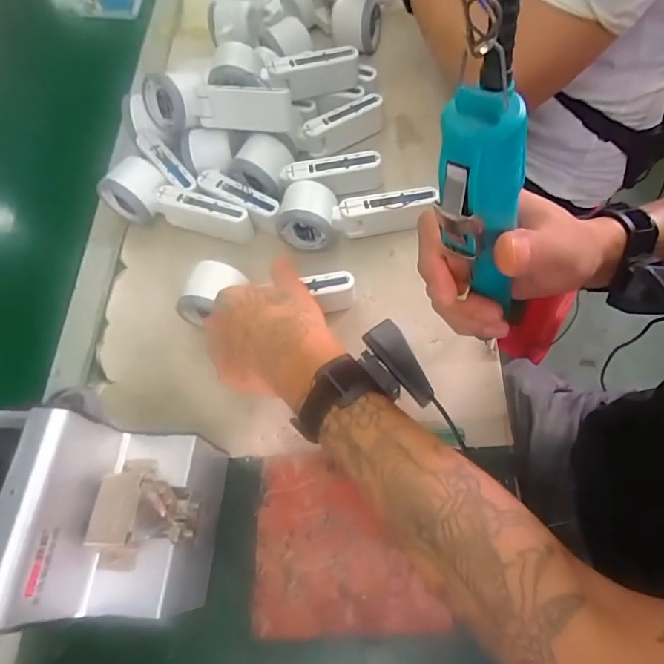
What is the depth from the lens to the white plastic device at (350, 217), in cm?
49.1
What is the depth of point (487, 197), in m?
0.206
